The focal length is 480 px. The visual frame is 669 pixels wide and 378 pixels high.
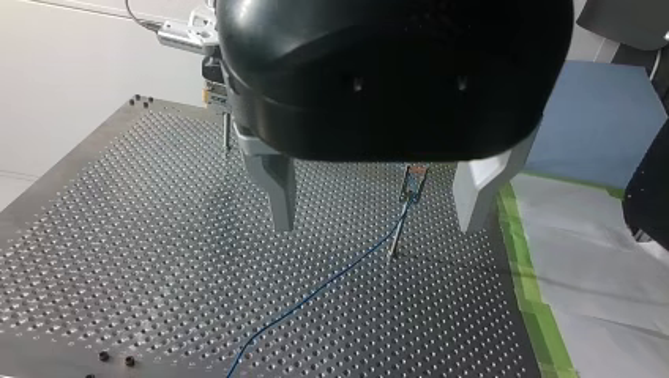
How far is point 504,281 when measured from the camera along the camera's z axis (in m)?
0.769

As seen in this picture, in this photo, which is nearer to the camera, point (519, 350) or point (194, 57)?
point (519, 350)

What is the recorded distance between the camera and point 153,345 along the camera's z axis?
0.568 metres

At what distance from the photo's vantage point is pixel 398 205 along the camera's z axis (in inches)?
35.31

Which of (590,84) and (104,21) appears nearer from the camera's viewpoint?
(590,84)

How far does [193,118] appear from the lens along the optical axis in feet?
3.429

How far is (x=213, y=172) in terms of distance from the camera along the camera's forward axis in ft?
2.917

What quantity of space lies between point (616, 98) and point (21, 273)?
1429 millimetres

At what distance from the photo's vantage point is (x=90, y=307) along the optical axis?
0.597 meters

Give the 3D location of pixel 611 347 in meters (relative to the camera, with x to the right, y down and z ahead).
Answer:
(0.389, 0.206, 0.689)

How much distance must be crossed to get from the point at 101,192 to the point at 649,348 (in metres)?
0.876

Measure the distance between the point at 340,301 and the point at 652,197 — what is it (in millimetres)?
702

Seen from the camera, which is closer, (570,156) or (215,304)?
(215,304)

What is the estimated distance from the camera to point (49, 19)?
57.82 inches

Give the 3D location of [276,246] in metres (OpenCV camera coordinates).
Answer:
(-0.098, 0.067, 0.747)

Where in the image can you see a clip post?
(401, 229)

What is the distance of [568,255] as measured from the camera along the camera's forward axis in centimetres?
86.7

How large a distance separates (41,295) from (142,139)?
419mm
